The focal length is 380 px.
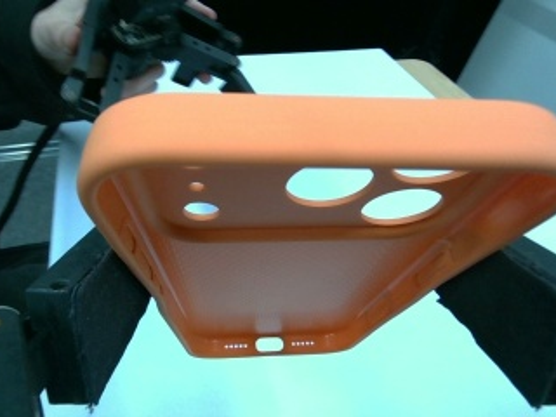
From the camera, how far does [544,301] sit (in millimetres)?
69

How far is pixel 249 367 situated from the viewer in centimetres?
26.0

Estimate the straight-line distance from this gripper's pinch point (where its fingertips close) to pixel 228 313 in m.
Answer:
0.046

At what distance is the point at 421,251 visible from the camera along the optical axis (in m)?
0.088

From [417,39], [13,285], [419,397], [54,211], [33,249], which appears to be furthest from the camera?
[417,39]

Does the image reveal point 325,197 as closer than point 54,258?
No

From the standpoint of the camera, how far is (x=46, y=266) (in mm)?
433

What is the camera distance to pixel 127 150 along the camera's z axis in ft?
0.144

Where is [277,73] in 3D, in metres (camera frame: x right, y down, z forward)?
(-0.002, -0.198, 0.556)

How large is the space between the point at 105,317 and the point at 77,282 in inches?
0.49

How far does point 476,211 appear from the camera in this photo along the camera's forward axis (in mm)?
71

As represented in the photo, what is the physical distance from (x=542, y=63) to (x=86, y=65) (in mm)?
1638

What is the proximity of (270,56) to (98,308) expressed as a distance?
1.916 feet

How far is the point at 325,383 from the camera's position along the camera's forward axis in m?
0.259

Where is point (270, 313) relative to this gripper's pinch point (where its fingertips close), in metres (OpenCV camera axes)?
(-0.006, 0.033, 0.029)

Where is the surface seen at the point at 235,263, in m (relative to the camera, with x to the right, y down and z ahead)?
(-0.010, 0.013, 0.087)

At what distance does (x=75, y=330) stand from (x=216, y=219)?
0.031 meters

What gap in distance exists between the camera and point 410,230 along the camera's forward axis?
0.080 metres

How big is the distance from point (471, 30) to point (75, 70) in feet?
5.116

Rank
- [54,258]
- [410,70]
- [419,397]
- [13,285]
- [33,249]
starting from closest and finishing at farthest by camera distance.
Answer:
[419,397] < [54,258] < [13,285] < [33,249] < [410,70]

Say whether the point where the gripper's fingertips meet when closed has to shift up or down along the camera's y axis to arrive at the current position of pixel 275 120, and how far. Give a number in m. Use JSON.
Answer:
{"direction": "up", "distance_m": 0.017}

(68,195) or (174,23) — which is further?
(68,195)

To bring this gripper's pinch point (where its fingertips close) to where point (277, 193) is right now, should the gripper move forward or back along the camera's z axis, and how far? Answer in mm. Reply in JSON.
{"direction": "back", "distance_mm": 49}

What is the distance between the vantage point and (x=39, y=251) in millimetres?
477

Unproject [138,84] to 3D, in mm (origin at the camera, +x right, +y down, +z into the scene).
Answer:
(-102, -91, 271)

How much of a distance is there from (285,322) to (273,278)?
2.75 inches

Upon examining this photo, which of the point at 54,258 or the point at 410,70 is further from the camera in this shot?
the point at 410,70
